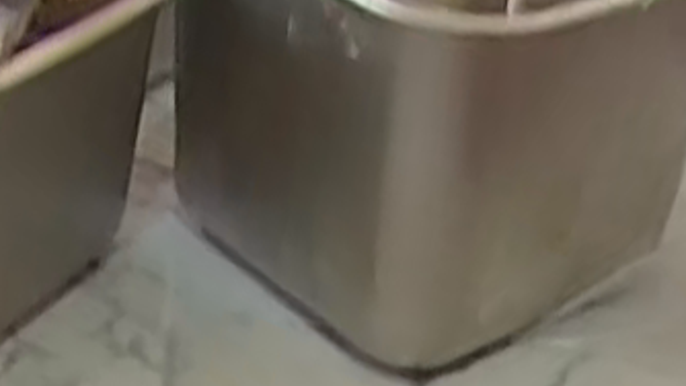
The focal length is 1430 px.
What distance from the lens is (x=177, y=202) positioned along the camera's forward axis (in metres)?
0.447

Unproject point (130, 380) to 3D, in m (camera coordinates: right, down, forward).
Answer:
(-0.056, 0.049, 0.374)

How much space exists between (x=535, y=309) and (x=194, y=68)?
11.7 cm

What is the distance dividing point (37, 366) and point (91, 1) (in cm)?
10.7

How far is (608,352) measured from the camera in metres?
0.400

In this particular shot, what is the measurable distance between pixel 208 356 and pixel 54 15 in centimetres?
11.2

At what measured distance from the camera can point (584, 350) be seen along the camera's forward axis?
0.400 m

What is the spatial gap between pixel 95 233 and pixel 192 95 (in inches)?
1.93

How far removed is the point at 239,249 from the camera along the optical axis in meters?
0.419

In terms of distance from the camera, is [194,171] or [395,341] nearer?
[395,341]

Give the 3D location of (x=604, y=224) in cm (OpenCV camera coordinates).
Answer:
(6.9, 0.8, 38.7)

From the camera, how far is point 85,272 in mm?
409

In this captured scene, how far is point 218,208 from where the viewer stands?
1.391ft

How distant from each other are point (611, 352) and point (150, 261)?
134 millimetres

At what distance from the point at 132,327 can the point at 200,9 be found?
0.296ft

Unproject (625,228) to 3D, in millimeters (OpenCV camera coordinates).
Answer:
(75, 9, 392)

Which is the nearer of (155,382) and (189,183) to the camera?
(155,382)

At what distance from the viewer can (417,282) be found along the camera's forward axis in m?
0.377

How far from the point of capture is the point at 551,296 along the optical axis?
392mm

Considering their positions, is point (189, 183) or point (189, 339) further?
point (189, 183)

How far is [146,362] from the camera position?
0.383 m
